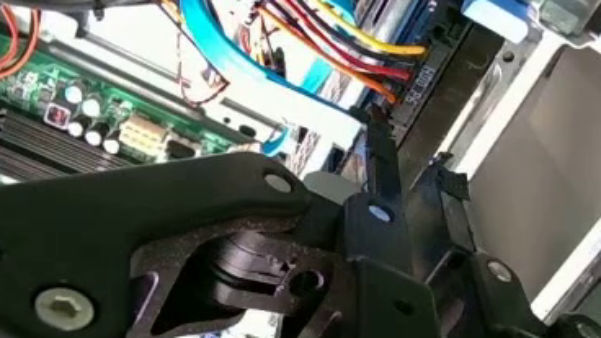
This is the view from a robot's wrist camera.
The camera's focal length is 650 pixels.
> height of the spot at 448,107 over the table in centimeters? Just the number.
14.9
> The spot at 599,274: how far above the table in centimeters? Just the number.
17.1
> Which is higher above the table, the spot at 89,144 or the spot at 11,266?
spot at 11,266
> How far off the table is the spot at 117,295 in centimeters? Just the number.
26.2
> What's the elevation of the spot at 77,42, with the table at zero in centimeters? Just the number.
0.0
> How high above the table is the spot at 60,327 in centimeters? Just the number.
26.9
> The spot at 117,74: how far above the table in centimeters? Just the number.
0.0
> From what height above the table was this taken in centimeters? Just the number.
32.0
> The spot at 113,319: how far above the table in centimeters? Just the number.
26.5
